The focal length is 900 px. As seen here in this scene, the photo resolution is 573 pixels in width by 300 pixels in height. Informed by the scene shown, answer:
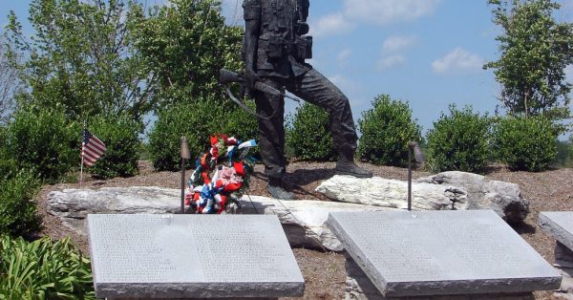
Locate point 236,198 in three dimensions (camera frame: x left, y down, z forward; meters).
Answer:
(0.51, 0.49, 9.14)

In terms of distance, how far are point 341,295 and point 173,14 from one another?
10.7m

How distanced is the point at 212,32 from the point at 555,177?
7695mm

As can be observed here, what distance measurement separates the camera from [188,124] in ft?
39.6

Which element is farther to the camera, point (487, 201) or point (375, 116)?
point (375, 116)

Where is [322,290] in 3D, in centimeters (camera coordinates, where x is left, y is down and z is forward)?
(-33, 128, 823)

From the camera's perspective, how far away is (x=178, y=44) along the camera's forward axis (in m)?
17.4

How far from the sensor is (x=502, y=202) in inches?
407

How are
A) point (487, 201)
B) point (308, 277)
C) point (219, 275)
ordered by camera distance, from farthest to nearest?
point (487, 201)
point (308, 277)
point (219, 275)

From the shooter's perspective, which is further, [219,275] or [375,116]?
[375,116]

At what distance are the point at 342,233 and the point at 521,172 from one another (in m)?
6.71

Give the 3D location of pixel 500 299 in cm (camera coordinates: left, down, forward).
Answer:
(-161, 112, 677)

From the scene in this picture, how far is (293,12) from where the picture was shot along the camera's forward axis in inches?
405

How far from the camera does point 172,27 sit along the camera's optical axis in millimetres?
17391

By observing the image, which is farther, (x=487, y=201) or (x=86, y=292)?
(x=487, y=201)

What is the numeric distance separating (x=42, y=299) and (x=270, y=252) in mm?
1981

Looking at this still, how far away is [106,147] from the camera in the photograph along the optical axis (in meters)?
11.3

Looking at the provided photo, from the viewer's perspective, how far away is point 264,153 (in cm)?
1057

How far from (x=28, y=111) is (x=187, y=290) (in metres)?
8.75

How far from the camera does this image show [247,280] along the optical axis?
229 inches

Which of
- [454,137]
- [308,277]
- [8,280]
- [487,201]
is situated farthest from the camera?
[454,137]

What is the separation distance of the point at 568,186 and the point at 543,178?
0.46 meters

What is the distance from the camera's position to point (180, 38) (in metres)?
17.4
